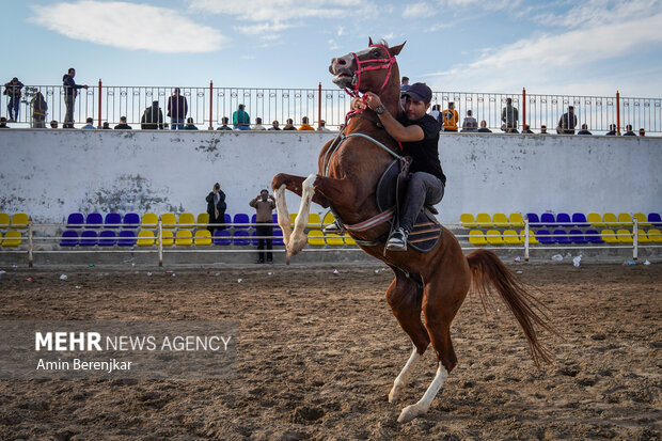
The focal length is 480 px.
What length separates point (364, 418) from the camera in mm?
3568

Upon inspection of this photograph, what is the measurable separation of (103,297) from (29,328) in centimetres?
247

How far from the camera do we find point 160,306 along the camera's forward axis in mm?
7840

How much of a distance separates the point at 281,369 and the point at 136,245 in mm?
10297

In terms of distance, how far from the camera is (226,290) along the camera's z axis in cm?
954

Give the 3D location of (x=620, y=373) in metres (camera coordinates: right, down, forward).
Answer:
(2.69, 1.42, 4.48)

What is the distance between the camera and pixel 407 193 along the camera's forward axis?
12.5 ft

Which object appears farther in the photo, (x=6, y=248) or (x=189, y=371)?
(x=6, y=248)

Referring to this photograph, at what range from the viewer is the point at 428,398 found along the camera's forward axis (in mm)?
3680

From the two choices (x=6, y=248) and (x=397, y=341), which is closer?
(x=397, y=341)

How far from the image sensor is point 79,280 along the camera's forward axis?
426 inches

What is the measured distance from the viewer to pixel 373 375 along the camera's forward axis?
181 inches

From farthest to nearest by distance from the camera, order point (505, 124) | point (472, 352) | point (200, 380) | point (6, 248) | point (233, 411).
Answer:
point (505, 124)
point (6, 248)
point (472, 352)
point (200, 380)
point (233, 411)

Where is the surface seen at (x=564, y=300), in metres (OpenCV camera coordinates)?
(4.08, 1.40, 8.46)

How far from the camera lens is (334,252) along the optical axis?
14531mm

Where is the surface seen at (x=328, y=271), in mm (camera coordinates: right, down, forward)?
(-69, 1333, 12578)

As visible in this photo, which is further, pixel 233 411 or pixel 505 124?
pixel 505 124

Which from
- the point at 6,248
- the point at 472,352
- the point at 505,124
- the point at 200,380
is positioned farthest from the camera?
the point at 505,124

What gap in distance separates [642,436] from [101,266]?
12.7 m

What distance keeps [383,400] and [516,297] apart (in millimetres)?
1599

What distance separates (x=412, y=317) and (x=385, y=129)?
5.37 ft

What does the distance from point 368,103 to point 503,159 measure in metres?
13.9

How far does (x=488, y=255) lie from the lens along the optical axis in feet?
15.2
